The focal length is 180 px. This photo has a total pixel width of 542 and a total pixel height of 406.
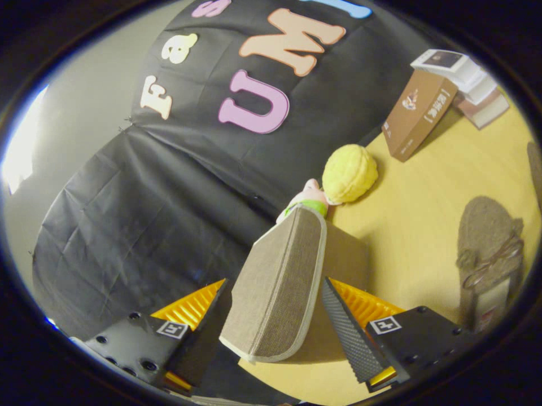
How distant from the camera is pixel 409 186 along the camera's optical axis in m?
0.290

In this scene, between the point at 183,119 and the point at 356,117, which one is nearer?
the point at 356,117

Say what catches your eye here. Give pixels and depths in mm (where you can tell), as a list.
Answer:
- grey-brown lace-up shoe (489,254)
- storage box (350,254): 268 mm
- brown carton (419,113): 239 mm

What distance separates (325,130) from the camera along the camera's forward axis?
688 millimetres

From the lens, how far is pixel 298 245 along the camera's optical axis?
226mm

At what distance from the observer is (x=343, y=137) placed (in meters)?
0.677

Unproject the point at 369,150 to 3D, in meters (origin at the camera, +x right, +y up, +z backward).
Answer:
(0.307, 0.193, -0.504)

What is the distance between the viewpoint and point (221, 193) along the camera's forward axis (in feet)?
3.127

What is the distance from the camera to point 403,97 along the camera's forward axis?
0.315 meters

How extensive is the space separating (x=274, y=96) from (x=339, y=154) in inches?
17.46

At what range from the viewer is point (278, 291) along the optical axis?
0.574ft

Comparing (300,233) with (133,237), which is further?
(133,237)

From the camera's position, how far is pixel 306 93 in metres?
0.595

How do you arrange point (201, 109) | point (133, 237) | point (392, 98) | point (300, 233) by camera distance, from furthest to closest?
1. point (201, 109)
2. point (133, 237)
3. point (392, 98)
4. point (300, 233)

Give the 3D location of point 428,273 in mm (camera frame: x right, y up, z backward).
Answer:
(218, -110, -167)

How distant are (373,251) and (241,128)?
0.809 m

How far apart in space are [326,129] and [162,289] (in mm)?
1046

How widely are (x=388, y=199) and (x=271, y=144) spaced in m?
0.636
